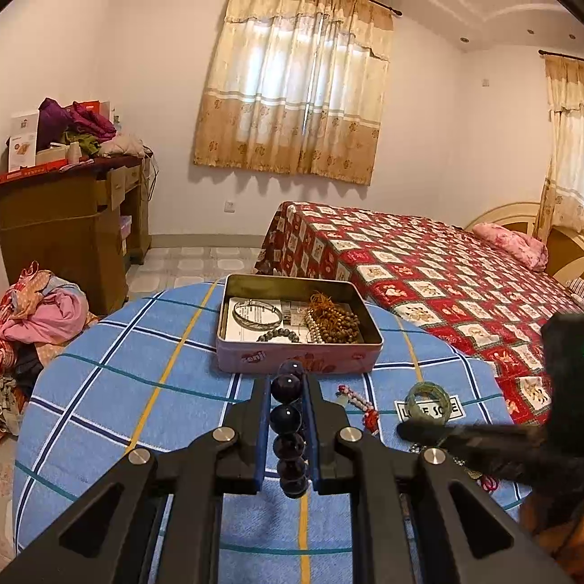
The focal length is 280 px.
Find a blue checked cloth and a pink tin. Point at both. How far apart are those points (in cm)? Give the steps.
Blue checked cloth: pixel (90, 398), depth ≈ 22.2 cm
Pink tin: pixel (236, 357), depth ≈ 29.6 cm
Gap in the image plane ≈ 15.3 cm
Depth gap = 29.6 - 22.2 = 7.4 cm
Total distance = sqrt(gap in the image plane^2 + depth gap^2) = sqrt(15.3^2 + 7.4^2) = 17.0 cm
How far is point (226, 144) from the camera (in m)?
1.745
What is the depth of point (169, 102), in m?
1.470
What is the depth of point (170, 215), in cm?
198.6
